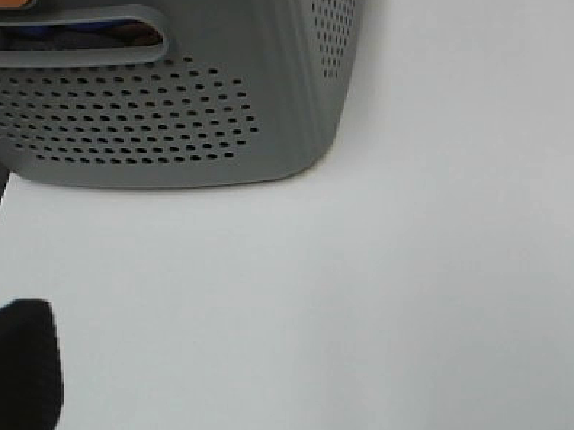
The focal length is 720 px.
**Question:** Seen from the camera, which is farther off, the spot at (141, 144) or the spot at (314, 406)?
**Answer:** Looks like the spot at (141, 144).

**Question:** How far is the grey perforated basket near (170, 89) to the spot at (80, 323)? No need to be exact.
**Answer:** It's about 15 centimetres.

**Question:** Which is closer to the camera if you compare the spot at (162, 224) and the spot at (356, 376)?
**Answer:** The spot at (356, 376) is closest.

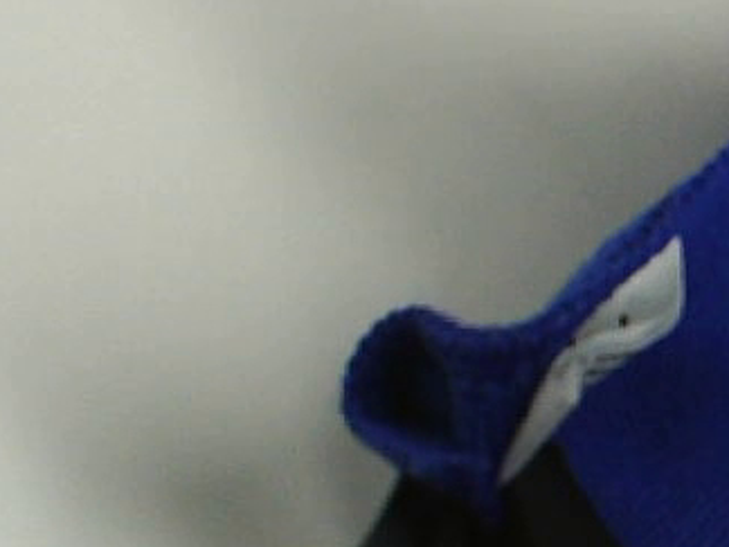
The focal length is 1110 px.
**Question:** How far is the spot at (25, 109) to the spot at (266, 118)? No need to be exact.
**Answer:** It's about 5 centimetres.

